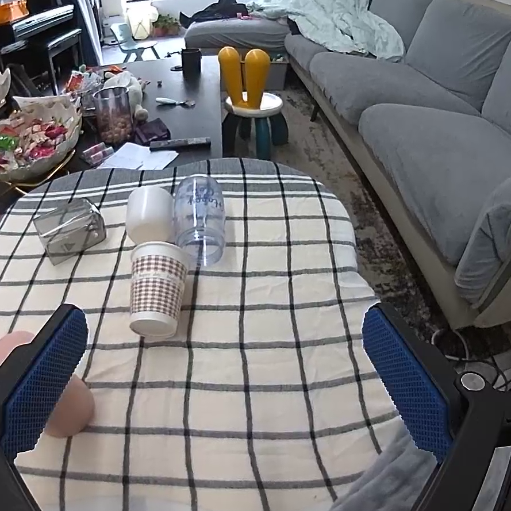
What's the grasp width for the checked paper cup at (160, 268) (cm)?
About 5.7 cm.

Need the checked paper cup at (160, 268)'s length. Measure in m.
About 0.106 m.

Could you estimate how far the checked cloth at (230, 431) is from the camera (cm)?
About 28.5 cm.

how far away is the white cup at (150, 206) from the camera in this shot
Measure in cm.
About 46.7 cm.

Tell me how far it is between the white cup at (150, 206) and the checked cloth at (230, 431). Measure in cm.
About 29.9 cm.

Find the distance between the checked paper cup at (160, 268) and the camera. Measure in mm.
About 375 mm.

